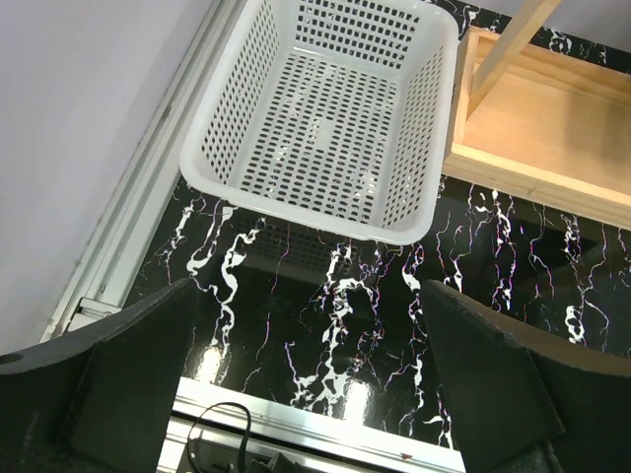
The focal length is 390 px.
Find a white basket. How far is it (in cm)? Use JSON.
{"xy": [318, 132], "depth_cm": 53.3}
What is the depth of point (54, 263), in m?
0.43
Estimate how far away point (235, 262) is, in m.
0.46
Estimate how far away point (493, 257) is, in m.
0.51
